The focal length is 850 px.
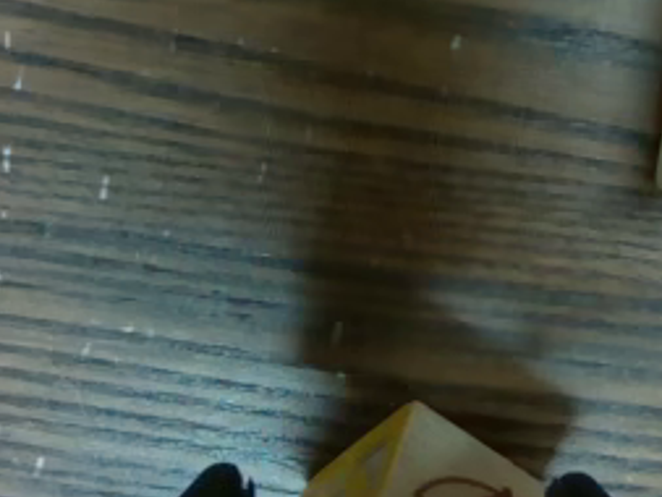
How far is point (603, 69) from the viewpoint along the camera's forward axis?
0.10 m

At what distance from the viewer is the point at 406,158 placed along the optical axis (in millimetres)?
108

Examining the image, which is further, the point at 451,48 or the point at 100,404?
the point at 100,404

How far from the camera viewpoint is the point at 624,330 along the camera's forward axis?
0.11 m

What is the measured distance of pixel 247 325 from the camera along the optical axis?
0.12m

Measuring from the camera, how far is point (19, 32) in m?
0.11

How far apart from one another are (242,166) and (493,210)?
0.108ft

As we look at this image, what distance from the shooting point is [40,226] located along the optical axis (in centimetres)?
11.7

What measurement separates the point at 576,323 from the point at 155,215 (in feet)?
0.19

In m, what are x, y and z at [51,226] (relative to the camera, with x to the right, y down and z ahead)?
(-0.036, -0.003, 0.116)

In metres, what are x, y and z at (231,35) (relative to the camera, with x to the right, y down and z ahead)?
(-0.012, -0.026, 0.106)

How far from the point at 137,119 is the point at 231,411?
0.140 feet

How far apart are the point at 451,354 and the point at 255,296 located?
2.8cm

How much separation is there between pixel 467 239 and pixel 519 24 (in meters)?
0.03

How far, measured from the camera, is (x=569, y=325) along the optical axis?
0.371 feet

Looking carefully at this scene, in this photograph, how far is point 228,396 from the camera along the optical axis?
12.2cm

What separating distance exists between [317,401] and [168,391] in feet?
0.07

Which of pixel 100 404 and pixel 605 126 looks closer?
pixel 605 126

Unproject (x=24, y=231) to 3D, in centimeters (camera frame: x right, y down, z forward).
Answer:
(-4.0, -0.2, 11.7)

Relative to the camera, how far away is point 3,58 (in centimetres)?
11.0
